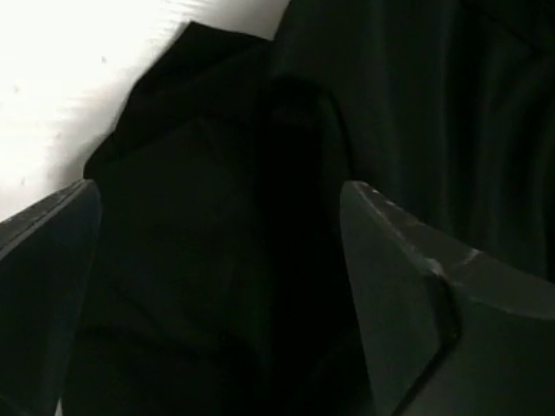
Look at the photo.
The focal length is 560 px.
gap between jaw tips and the trousers near (x=475, y=69)?
About 18.5 cm.
